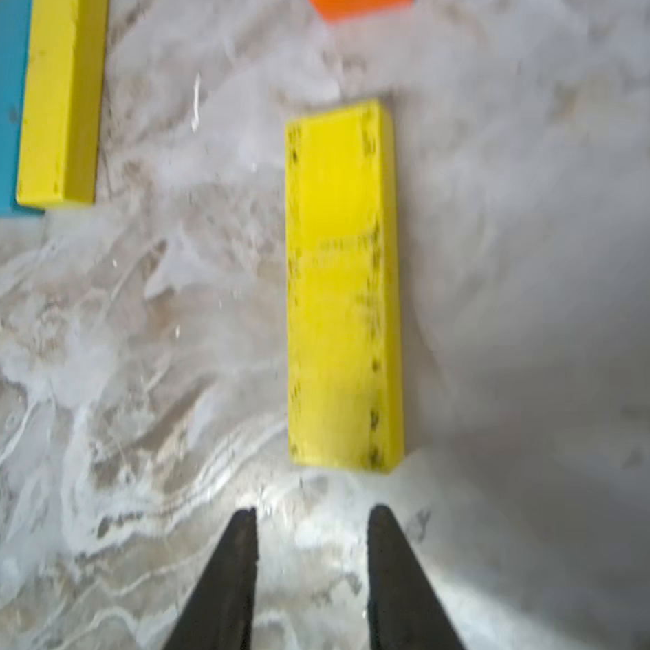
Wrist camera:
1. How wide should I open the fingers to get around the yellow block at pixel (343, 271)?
3.0cm
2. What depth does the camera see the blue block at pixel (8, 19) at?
19.8cm
